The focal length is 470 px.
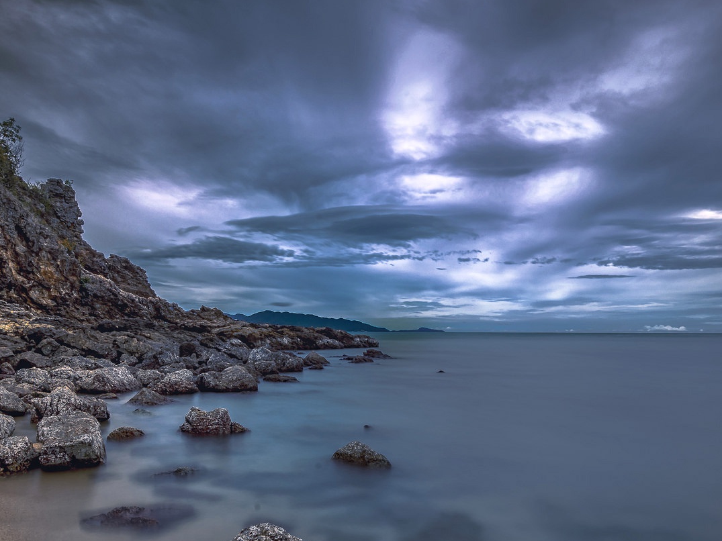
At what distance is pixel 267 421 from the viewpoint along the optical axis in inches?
444

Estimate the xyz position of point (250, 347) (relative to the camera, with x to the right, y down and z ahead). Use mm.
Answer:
(-7805, 5704, 31608)

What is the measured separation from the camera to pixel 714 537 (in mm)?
5662

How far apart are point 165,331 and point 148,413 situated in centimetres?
2005

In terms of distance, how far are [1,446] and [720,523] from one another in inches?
397

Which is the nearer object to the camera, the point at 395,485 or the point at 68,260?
the point at 395,485

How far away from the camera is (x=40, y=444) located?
637cm

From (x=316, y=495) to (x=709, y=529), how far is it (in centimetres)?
547

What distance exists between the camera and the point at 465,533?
5502mm

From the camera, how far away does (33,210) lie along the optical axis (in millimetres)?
30156

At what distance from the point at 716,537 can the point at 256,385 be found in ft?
46.5

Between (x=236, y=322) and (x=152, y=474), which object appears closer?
(x=152, y=474)

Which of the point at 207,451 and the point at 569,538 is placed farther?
the point at 207,451

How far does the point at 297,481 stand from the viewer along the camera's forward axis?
701 centimetres

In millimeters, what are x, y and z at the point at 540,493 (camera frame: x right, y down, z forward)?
(2919, 3717, 7149)

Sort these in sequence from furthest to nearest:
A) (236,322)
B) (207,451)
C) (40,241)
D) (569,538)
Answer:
(236,322) → (40,241) → (207,451) → (569,538)

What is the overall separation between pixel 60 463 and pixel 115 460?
3.17ft

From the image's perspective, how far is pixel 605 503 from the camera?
22.3 feet

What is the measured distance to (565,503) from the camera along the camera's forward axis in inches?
267

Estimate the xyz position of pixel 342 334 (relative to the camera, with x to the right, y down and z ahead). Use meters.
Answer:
(-2.25, 7.62, 50.15)

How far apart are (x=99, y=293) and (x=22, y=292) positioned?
19.2 feet

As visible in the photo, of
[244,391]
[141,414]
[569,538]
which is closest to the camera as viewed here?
[569,538]

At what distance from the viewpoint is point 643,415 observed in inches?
560
